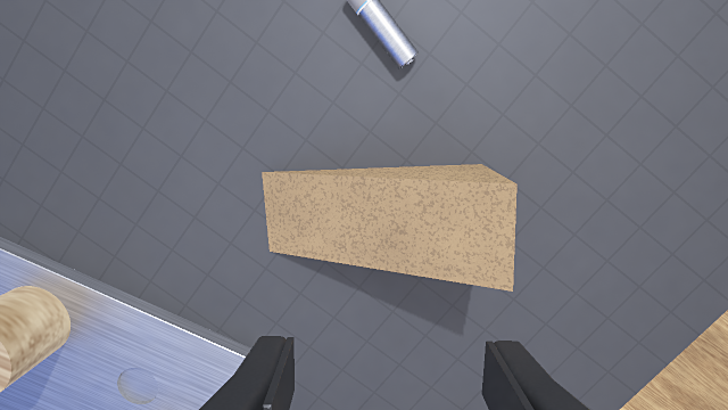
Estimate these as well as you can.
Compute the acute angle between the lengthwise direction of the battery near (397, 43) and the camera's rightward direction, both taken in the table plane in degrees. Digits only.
51

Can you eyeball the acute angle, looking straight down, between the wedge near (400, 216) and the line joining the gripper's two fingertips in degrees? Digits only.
4

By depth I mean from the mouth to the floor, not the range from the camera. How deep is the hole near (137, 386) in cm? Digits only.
0.4

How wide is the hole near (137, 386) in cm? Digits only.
2.9

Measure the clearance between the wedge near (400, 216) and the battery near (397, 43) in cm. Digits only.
5.8

